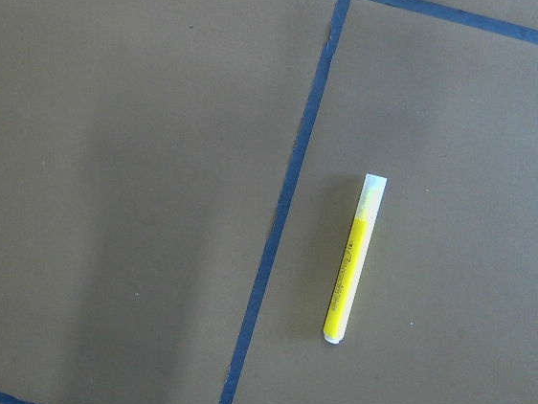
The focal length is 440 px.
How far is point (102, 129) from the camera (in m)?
0.36
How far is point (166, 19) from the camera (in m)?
0.35
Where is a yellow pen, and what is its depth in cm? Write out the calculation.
Position in the image: (372, 190)
Edge pixels: (330, 342), (376, 176)
Size in the image = sqrt((376 - 330)**2 + (342 - 176)**2) = 172 px
True size ~ 13.1 cm
Depth = focal length * true size / size in the image = 440 * 13.1 / 172 = 33.5 cm
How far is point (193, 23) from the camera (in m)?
0.35
